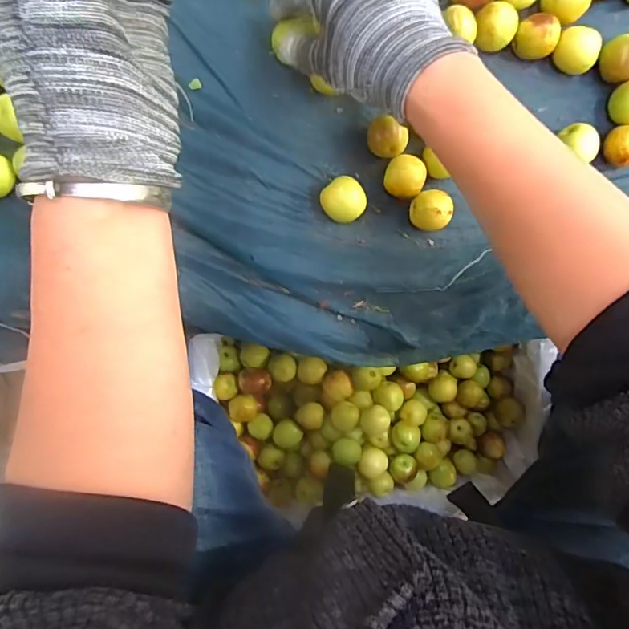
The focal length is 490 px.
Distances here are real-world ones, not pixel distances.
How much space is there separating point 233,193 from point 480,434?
17.75 inches

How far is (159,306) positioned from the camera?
0.729ft

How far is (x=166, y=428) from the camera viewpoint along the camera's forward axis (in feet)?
0.784

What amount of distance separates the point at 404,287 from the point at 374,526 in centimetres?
18.8

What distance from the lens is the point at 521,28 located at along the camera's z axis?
1.238 ft

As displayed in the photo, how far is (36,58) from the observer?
0.163m

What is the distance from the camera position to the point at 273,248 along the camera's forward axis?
0.375 m

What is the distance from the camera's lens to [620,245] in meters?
0.236

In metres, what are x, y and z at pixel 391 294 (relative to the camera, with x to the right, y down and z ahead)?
(0.062, -0.016, 0.393)

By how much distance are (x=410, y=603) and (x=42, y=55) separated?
249mm

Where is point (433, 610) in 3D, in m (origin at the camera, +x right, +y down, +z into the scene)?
(0.049, 0.122, 0.199)

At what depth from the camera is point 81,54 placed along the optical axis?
0.165 m

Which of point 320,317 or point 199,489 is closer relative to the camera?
point 199,489

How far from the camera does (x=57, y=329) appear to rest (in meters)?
0.205

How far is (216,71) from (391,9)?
0.494 feet

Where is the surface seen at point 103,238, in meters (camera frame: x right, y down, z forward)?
(-0.084, -0.030, 0.194)

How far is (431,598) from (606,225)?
0.633 feet

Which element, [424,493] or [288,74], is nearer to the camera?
[288,74]

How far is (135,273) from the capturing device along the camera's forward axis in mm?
208

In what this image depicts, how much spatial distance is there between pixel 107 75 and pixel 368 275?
0.804ft

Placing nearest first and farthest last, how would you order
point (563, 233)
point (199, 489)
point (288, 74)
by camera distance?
point (563, 233) → point (199, 489) → point (288, 74)

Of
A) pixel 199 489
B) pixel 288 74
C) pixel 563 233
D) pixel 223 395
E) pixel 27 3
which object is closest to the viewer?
pixel 27 3
